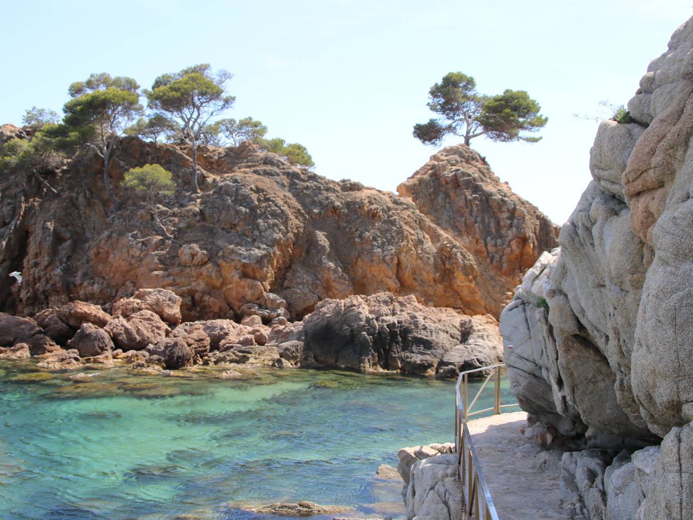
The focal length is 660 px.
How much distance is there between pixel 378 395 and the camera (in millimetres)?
22425

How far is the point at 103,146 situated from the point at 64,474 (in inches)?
1131

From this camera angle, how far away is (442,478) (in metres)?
9.62

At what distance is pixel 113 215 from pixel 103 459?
24307 millimetres

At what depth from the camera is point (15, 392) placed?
71.4ft

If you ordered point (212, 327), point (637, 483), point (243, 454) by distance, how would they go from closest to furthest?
point (637, 483), point (243, 454), point (212, 327)

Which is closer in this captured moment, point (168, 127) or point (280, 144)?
point (168, 127)

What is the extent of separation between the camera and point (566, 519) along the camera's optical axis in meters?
7.93

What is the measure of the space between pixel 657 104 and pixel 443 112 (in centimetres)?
4323

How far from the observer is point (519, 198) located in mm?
43074

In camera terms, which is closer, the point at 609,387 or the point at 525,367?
the point at 609,387

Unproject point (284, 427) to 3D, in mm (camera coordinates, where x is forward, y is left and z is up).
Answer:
(18791, 1775, -4775)

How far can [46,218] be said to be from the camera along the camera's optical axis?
37.1m

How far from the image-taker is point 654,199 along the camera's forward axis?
6.23m

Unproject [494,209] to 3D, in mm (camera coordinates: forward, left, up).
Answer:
(41537, -9337, 3172)

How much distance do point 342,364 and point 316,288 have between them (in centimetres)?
958

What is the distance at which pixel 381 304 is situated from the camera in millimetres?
29482

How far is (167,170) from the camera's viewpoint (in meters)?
39.8

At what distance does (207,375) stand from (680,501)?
2164 cm

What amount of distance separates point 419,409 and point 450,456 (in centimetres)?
1021

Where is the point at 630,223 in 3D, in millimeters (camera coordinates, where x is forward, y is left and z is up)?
(6724, -2913, 371)

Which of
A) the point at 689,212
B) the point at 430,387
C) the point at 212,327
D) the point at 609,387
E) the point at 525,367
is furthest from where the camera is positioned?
the point at 212,327

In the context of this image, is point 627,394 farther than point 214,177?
No
